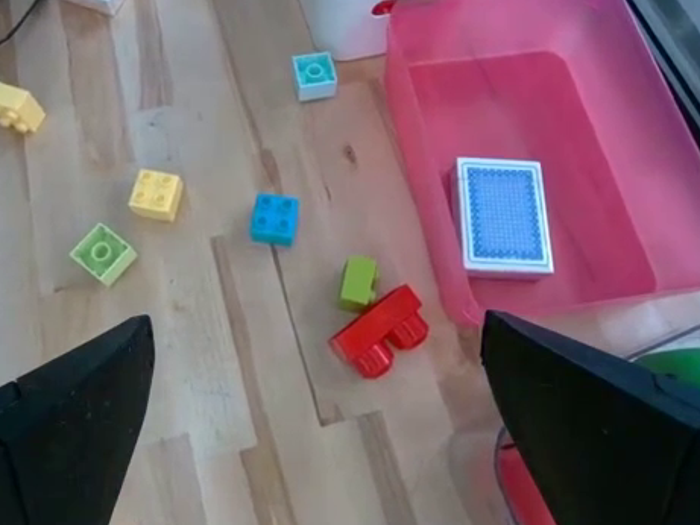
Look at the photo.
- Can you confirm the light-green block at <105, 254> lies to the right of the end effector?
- no
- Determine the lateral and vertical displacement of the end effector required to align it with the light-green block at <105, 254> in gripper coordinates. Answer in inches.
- 5.5 in to the left; 2.7 in down
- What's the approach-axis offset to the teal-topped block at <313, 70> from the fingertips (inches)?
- approximately 13.5 in
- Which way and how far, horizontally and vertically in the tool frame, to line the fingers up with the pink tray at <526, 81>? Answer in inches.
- 8.0 in to the right; 1.9 in up
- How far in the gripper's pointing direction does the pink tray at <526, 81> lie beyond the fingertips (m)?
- approximately 0.364 m
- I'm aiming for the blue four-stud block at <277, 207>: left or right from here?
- left
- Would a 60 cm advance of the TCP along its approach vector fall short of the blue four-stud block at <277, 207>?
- no
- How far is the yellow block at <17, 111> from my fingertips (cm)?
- approximately 37.9 cm
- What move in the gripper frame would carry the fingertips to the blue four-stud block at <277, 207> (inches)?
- 0.6 in to the left; 1.5 in down; 10.3 in forward
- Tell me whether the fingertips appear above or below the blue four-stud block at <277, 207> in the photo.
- below
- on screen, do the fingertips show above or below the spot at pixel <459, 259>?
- below
